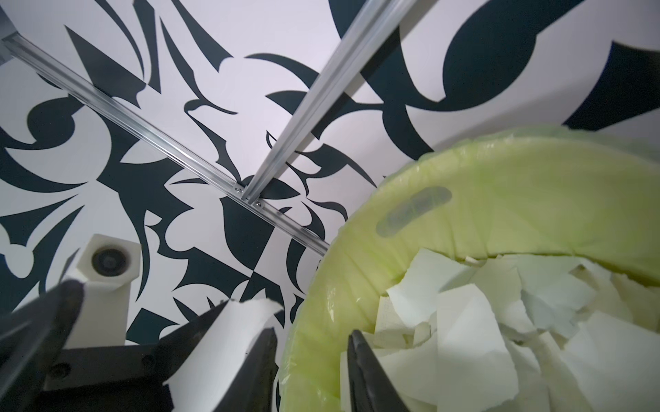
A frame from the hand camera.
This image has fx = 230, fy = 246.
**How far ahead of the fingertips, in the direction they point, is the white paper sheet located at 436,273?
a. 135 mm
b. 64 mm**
a

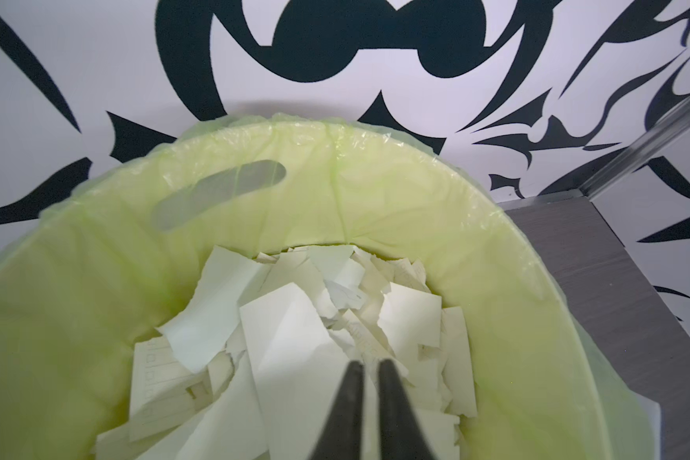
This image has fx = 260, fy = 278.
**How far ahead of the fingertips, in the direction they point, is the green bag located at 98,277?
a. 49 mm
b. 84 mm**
a

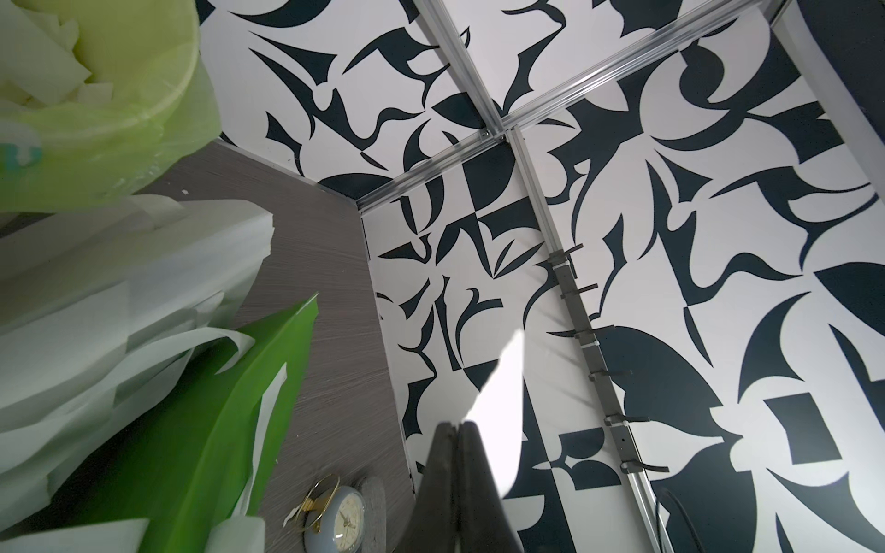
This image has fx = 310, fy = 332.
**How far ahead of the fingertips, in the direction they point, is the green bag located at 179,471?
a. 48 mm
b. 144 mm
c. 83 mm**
a

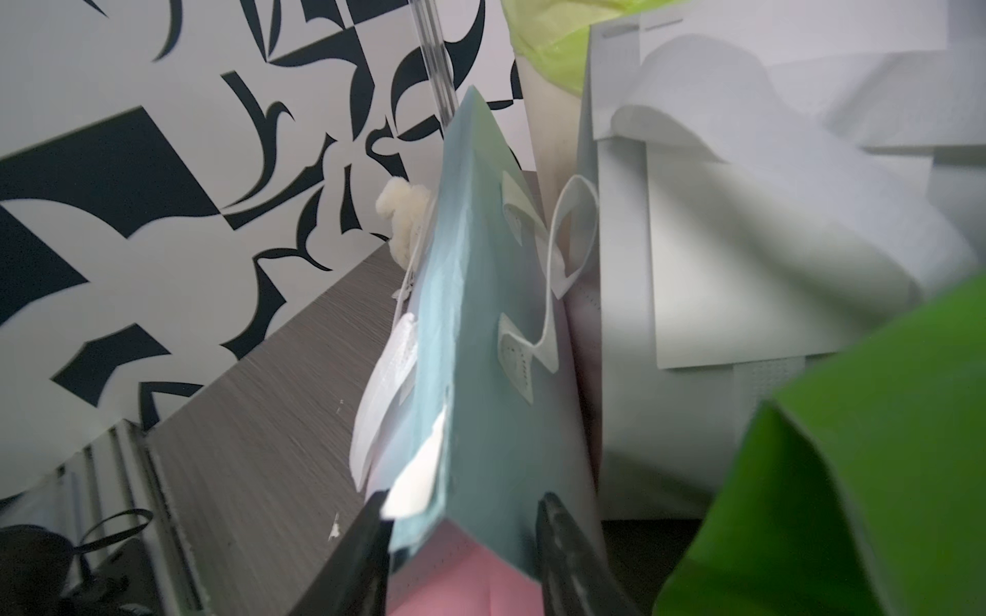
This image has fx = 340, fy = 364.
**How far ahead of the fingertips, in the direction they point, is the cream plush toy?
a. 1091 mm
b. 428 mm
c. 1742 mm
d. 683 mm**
b

